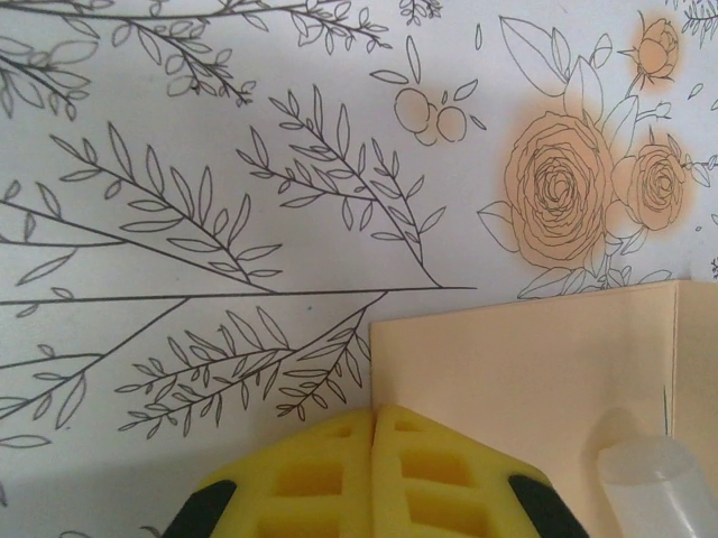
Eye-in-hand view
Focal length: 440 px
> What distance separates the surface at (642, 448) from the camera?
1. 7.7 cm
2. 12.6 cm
2
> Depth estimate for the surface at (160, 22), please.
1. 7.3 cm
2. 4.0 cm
1
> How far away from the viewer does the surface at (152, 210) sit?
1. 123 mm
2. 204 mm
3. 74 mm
3
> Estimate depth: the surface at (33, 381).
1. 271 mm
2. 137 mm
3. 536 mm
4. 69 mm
4
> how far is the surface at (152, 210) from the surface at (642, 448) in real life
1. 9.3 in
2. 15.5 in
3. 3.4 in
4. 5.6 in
4
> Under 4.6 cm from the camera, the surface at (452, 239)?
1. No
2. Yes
1
